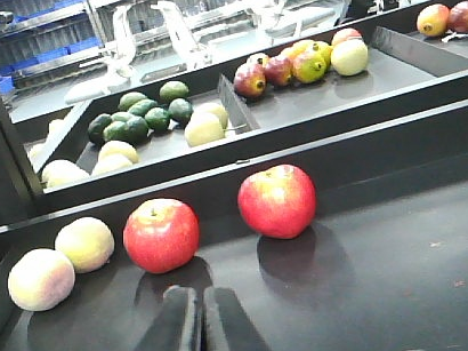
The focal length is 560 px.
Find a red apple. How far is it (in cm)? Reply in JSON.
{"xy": [161, 233], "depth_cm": 69.5}
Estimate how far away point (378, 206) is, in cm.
72.7
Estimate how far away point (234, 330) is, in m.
0.096
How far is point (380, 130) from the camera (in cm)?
77.9
